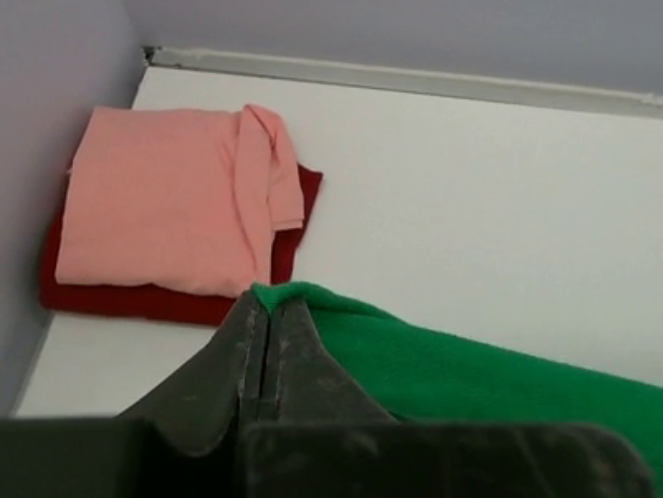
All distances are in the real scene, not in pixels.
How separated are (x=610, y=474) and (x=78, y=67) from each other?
28.68 inches

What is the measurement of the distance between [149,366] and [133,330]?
42mm

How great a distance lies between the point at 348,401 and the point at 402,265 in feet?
1.869

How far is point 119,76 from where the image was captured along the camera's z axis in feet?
2.530

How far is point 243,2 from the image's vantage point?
28.60 inches

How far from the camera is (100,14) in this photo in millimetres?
699

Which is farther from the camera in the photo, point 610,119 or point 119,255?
point 610,119

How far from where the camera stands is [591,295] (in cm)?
63.3

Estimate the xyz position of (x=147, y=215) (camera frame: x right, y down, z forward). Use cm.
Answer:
(-17.9, -3.2, 62.2)

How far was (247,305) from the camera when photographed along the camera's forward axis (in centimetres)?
13.4

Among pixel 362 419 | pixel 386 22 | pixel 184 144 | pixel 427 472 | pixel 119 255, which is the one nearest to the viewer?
pixel 427 472

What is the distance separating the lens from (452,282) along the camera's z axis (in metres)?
0.642

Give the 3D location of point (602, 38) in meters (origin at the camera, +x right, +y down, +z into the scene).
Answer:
(0.288, -0.224, 0.692)

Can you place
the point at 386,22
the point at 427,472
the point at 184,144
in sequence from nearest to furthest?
the point at 427,472 → the point at 184,144 → the point at 386,22

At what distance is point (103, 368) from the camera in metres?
0.607

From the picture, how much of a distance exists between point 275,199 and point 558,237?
0.288m

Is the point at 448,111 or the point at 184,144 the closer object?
the point at 184,144

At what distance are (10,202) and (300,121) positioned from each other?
31.9 centimetres

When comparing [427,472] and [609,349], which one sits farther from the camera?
[609,349]

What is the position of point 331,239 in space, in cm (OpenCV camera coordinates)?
(-0.1, -1.0, 66.6)

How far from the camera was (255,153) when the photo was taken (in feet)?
2.156

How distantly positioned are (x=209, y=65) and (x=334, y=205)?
0.863 feet

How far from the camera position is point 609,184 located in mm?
691
